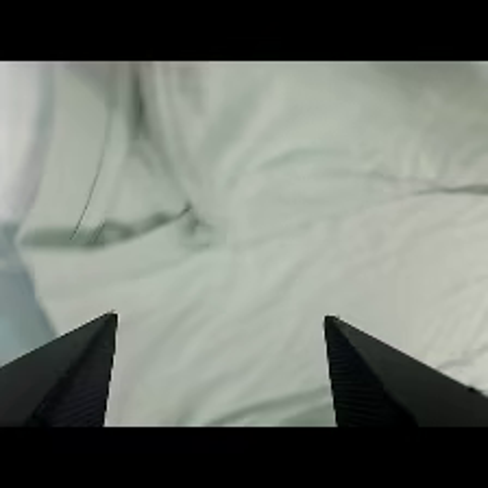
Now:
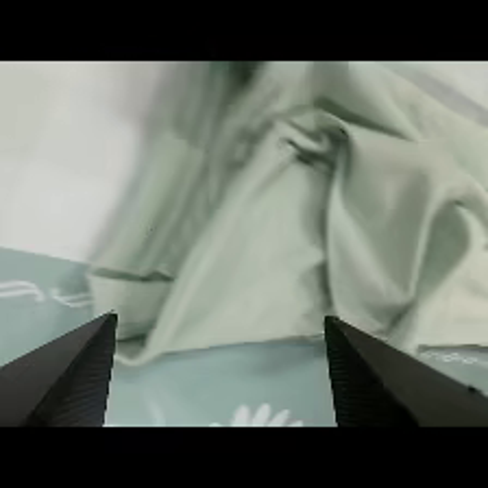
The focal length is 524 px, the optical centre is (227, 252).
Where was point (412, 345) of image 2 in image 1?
[461, 238]
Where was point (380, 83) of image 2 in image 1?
out of view
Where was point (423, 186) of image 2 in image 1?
out of view
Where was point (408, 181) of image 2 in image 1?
out of view
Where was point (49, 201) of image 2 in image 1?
out of view
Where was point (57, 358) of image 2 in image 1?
on the gripper
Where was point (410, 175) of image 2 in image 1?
out of view
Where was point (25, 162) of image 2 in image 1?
out of view
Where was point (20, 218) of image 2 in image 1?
out of view
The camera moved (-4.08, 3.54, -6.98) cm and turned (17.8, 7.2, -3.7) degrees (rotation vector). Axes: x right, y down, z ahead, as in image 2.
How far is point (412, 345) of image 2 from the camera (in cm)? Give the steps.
Match in image 1: (461, 238)
Lens distortion: small
Corrected for the turn = (461, 238) rotated by (-17.8, -7.2, 3.7) degrees = (389, 415)
Disparity in y = 415 - 345 = 70 px
Pixels from centre = 415 - 252 = 163 px
Depth = (focal length * move down - pixels from centre * move ahead) / disparity = (524 * 3.54 - 163 * (-6.98)) / 70 = (1854.96 - (-1137.74)) / 70 = 2992.7 / 70 = 42.8 cm
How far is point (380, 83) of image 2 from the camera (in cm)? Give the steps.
Match in image 1: out of view, so can't triangulate
Depth ~ 31.5 cm
